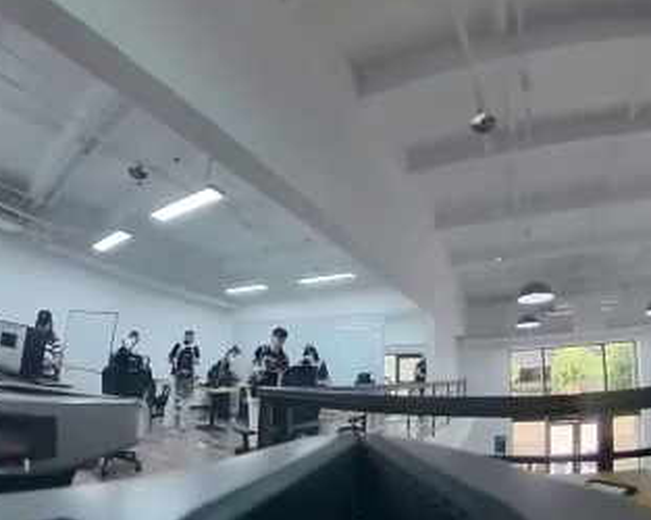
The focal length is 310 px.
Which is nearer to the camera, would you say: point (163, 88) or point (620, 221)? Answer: It's point (163, 88).
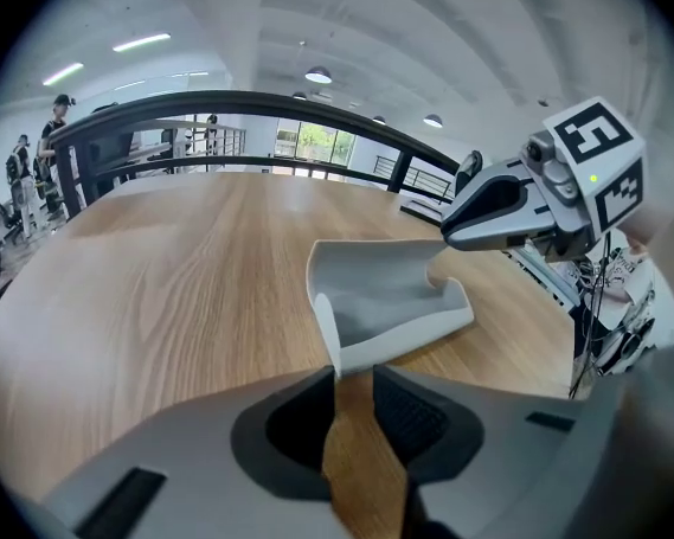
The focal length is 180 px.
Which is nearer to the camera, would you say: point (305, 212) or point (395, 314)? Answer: It's point (395, 314).
